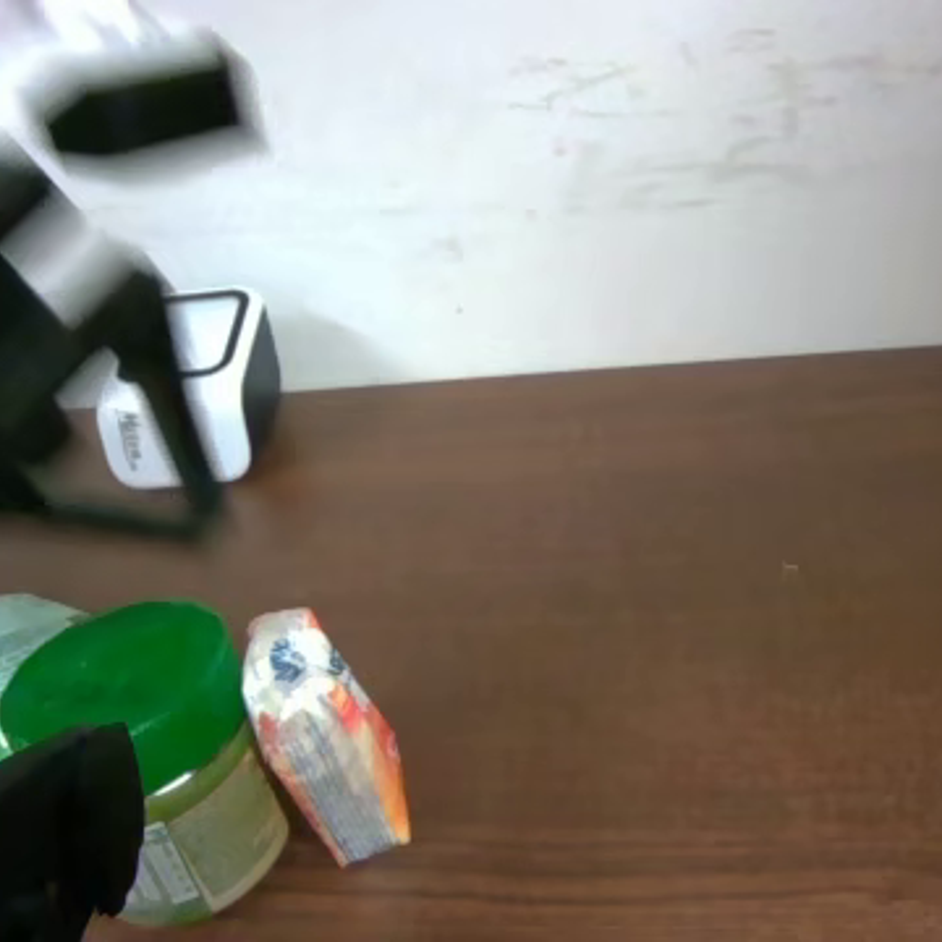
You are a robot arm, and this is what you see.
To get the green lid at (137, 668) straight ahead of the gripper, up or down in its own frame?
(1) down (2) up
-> (1) down
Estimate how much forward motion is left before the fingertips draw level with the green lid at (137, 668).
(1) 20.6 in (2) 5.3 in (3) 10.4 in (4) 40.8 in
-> (2) 5.3 in
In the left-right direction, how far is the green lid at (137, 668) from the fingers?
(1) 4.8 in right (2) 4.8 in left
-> (2) 4.8 in left
